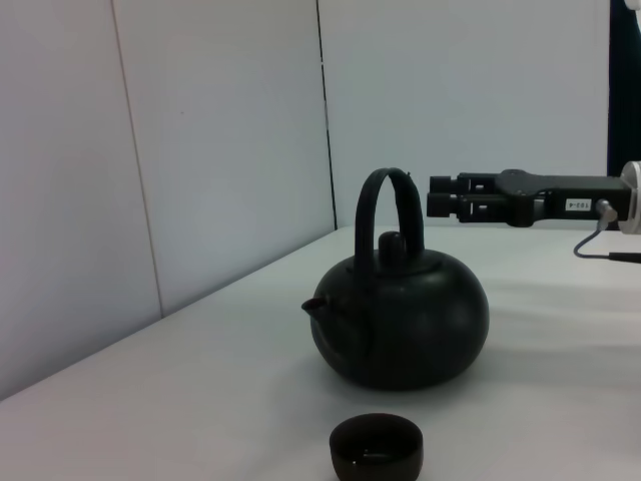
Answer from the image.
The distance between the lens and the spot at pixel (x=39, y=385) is 0.526 meters.
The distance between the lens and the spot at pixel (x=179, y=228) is 0.696 meters.
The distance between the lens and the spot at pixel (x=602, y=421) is 0.385 meters.
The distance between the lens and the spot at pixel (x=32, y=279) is 0.544 meters.
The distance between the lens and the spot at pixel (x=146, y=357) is 0.561 meters.
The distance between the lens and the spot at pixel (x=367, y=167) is 0.962 meters.
